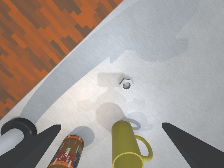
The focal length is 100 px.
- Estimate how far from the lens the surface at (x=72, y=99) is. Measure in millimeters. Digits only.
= 287
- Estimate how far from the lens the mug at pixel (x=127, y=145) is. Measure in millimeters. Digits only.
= 211
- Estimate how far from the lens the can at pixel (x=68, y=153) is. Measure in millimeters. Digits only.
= 246
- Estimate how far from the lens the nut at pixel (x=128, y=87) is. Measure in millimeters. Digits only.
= 274
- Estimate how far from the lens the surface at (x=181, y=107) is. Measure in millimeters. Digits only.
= 300
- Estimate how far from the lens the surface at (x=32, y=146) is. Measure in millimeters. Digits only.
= 72
